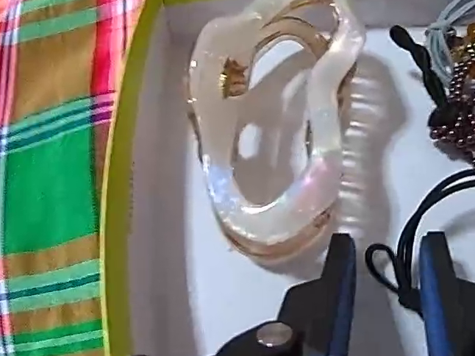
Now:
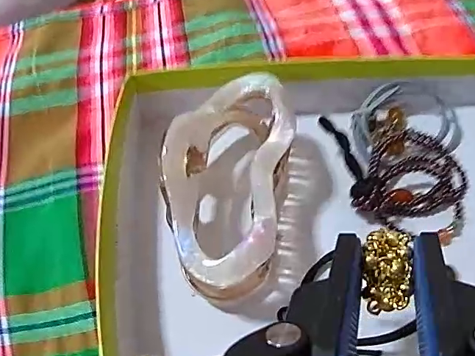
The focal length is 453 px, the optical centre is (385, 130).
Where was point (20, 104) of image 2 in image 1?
[30, 29]
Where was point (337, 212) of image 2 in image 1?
[412, 144]
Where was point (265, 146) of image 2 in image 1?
[325, 59]
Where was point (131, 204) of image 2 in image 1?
[154, 137]
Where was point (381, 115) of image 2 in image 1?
[461, 31]
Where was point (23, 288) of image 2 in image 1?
[25, 245]
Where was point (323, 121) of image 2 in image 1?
[395, 33]
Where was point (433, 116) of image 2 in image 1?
out of view
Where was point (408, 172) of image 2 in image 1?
out of view
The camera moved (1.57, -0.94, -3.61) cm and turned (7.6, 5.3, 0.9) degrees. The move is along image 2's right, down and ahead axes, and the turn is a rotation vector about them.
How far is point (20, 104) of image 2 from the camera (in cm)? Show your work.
Match in image 1: (30, 29)
Lens distortion: too large to triangulate
Estimated depth ≈ 18.1 cm
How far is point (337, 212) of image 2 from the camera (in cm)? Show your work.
Match in image 1: (412, 144)
Lens distortion: small
Corrected for the turn = (412, 144) rotated by (-7.6, -5.3, -0.9) degrees = (371, 205)
Shift in x = 371 - 337 = 34 px
Pixels from centre = 371 - 385 = -14 px
Depth = (focal length * move right - pixels from centre * move ahead) / shift = (453 * 1.57 - (-14) * (-3.61)) / 34 = (711.21 - 50.54) / 34 = 660.67 / 34 = 19.4 cm
